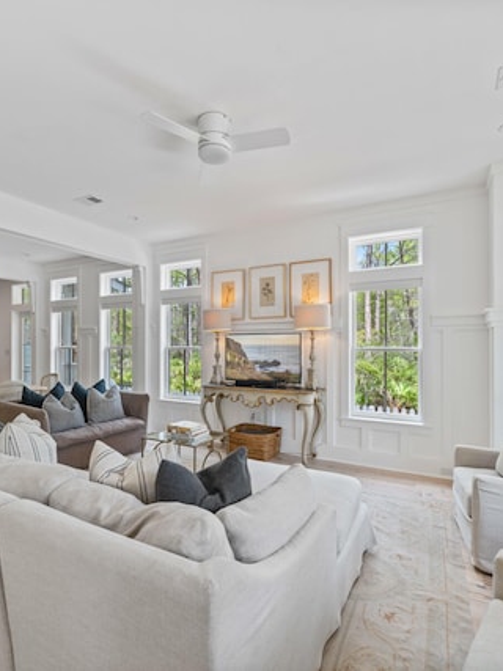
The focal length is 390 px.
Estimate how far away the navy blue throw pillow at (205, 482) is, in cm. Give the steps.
Edge pixels: (154, 492), (251, 477)
Actual span ~ 37.6 cm
Span in pixels = sqrt((251 - 154)**2 + (492 - 477)**2) = 98 px
Distance from the camera = focal length * actual span / span in pixels = 390 * 37.6 / 98 = 149.6 cm
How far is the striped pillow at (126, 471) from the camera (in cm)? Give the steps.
Edge pixels: (89, 459), (175, 459)
Actual span ~ 36.3 cm
Span in pixels = 175 - 89 = 86 px
Distance from the camera = focal length * actual span / span in pixels = 390 * 36.3 / 86 = 164.6 cm
